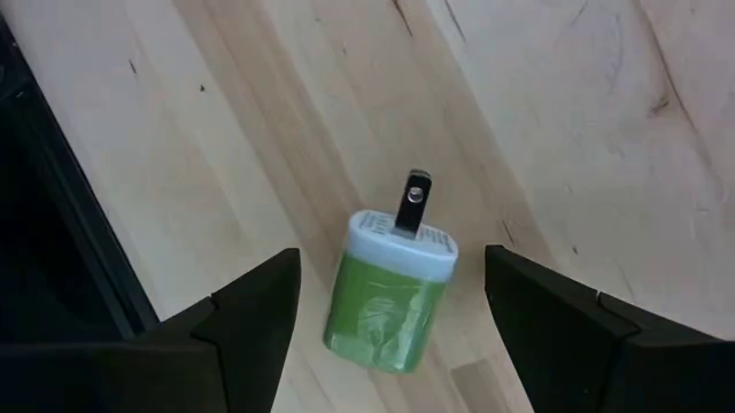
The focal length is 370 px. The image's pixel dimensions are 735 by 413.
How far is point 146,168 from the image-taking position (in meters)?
0.14

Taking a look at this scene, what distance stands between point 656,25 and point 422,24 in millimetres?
60

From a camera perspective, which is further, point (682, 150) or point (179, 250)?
point (179, 250)

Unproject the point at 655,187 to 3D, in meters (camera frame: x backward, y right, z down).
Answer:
(-0.100, 0.078, -0.004)

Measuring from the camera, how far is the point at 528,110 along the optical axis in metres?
0.10

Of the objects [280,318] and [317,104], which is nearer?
[280,318]

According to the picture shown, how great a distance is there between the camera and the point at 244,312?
0.07m

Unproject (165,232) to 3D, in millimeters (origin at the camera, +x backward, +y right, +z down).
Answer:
(-141, -76, 11)

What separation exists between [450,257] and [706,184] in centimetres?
7.0

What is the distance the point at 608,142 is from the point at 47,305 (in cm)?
22.1

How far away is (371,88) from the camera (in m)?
0.12

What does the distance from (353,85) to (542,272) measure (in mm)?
75

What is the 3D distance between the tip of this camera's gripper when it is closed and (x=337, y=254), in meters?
0.03

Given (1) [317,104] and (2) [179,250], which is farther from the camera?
(2) [179,250]

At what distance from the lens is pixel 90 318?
0.15 metres

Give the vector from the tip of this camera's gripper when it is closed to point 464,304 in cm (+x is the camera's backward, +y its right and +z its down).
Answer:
(-0.8, 2.0, 1.3)

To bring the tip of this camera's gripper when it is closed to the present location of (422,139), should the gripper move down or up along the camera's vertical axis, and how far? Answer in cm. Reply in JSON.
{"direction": "up", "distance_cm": 3.8}

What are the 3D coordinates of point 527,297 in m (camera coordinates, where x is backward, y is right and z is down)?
(-0.083, 0.036, 0.021)

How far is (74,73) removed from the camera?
0.14m

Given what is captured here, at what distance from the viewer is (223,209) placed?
0.13 m

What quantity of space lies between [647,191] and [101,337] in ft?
0.67

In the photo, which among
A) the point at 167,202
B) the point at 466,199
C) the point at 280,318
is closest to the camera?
the point at 280,318

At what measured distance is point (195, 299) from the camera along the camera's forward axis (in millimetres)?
142

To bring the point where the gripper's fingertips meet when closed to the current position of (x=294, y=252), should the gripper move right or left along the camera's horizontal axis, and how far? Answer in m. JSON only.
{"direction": "left", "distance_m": 0.030}

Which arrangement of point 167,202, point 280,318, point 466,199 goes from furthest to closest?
point 167,202 > point 466,199 > point 280,318

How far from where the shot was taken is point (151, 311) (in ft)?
0.48

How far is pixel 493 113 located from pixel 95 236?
155mm
